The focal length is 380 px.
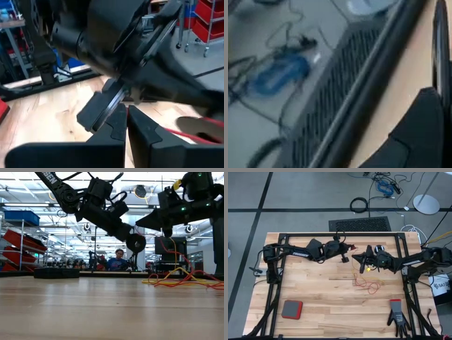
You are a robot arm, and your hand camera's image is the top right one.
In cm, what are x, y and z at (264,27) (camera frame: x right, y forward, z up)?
(-46.0, 245.4, 36.2)

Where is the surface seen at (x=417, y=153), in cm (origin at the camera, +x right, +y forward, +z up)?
(1.4, 6.5, -1.2)

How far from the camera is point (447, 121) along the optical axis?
8.2cm

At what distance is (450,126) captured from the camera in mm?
81

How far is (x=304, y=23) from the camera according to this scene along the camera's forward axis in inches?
85.95

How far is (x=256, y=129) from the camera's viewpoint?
1807mm

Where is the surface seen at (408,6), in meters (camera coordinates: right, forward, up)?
(0.073, 0.389, 0.082)

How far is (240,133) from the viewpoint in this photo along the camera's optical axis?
1.852 metres

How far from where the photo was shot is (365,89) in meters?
0.344

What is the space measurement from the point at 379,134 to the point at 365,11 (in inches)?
63.11

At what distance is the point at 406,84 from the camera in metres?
0.344

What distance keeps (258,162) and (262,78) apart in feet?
1.762

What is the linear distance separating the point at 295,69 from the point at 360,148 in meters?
1.588

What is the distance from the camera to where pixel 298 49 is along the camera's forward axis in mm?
2007

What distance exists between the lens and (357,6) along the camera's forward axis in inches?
76.16

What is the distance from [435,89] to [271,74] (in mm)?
1941

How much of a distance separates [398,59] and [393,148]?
0.307 m

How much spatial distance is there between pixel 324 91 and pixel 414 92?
0.390 metres
